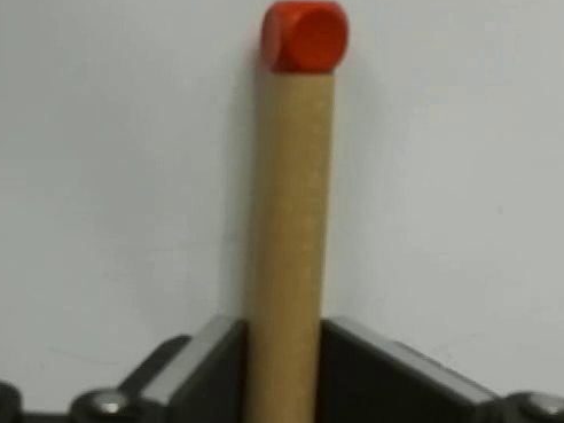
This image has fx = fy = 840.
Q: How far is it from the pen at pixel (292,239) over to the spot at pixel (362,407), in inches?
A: 1.2 inches
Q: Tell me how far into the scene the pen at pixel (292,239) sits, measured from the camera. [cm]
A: 14.9 centimeters
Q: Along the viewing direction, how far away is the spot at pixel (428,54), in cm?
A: 15.7 centimeters
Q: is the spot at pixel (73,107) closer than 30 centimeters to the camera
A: yes
